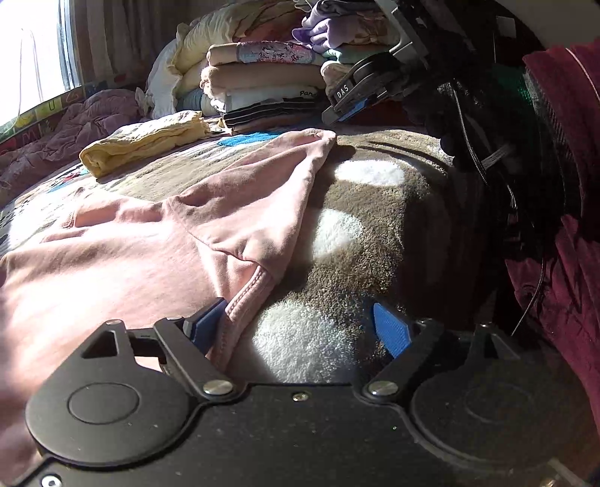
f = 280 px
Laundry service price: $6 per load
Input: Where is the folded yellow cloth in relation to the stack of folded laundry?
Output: The folded yellow cloth is lying on the bed to the left of the stack.
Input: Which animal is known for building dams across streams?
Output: The beaver
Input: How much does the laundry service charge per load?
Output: $6 per load
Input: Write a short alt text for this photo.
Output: A robot gripper reaches toward a pink garment on a sunlit bed with folded clothes stacked behind it.
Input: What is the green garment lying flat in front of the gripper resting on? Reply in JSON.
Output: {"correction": "the garment is pink, not green", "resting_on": "a brown blanket with white spots"}
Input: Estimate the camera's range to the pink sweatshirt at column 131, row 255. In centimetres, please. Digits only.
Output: 17.9
